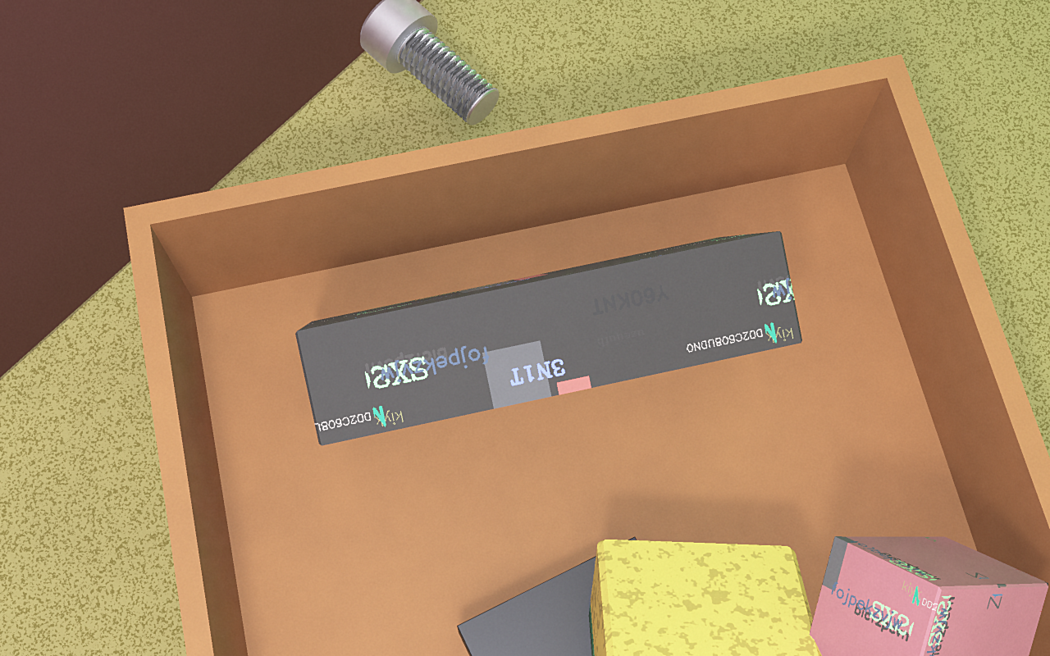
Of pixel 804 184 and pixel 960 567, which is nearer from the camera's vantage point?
pixel 960 567

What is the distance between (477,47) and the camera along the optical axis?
0.628 metres

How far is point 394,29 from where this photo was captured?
1.957 ft

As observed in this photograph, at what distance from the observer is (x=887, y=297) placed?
58.5cm

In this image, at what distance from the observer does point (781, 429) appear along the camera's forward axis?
56.5 cm

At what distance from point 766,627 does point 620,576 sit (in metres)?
0.052

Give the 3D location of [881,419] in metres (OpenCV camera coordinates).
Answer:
(0.143, 0.037, 0.566)

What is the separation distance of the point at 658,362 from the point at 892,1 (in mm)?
253

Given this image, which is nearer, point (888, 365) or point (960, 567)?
point (960, 567)

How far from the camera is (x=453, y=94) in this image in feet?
1.959

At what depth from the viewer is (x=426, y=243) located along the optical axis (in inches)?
23.06

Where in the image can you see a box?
(547,334)

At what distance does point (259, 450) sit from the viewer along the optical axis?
560mm

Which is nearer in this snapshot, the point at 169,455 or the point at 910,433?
the point at 169,455

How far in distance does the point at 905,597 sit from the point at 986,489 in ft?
0.356

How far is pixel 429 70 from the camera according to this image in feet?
1.968

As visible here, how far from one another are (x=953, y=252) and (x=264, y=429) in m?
0.274

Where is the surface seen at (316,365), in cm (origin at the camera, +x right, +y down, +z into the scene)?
(-7.0, 1.3, 47.3)
